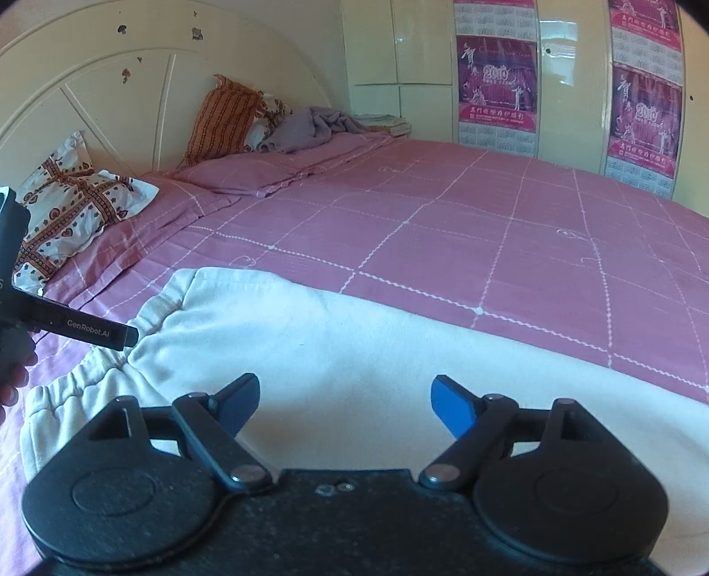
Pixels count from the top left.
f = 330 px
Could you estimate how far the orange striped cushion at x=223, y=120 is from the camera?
Roughly 33.9 inches
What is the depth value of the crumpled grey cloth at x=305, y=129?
Roughly 38.7 inches
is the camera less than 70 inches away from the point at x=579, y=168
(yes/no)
Yes
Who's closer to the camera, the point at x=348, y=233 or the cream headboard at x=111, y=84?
The point at x=348, y=233
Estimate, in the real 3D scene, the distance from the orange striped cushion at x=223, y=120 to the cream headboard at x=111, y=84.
Roughly 15.5 inches
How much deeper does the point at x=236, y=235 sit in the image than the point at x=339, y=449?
Roughly 12.3 inches
